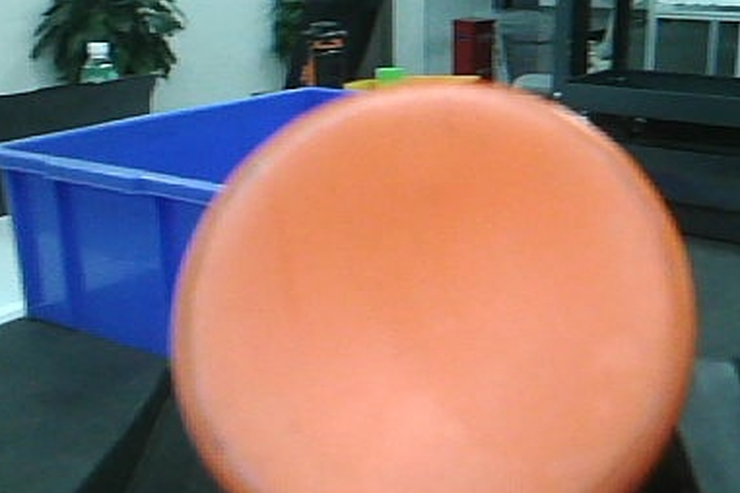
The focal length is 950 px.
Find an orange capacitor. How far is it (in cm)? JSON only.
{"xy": [432, 344], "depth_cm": 8.7}
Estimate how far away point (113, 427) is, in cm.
74.2
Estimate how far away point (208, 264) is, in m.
0.092
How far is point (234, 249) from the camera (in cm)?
9.2
